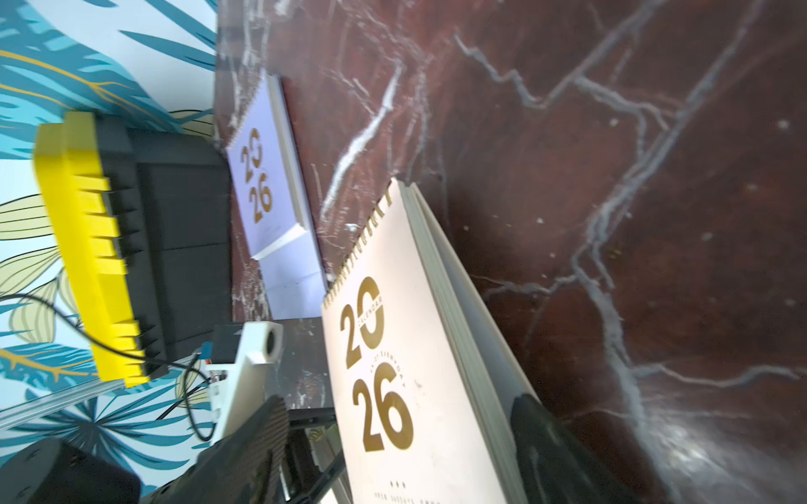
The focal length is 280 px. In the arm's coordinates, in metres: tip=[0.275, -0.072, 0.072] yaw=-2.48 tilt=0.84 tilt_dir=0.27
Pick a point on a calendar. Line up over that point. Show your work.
Calendar: pixel (415, 349)
Going straight down, the gripper lands at: (435, 383)
Offset right in the image ~ -0.015 m
Offset up in the image ~ 0.005 m
Image right, in the arm's axes = (cos(yaw), sin(yaw)) = (cos(-2.48), sin(-2.48)) = (-0.789, -0.614)
Image up, in the arm's axes = (-sin(yaw), cos(yaw)) = (0.614, -0.789)
Move = offset right * image right + offset up * image up = -0.015 * (-0.789, -0.614) + 0.005 * (0.614, -0.789) = (0.015, 0.005) m
Goal = tip + move = (0.275, -0.072) + (0.015, 0.005) = (0.290, -0.067) m
Distance to move = sqrt(0.015**2 + 0.005**2) = 0.016 m
Lined up before the move (within 0.02 m)? 0.016 < 0.02, so yes
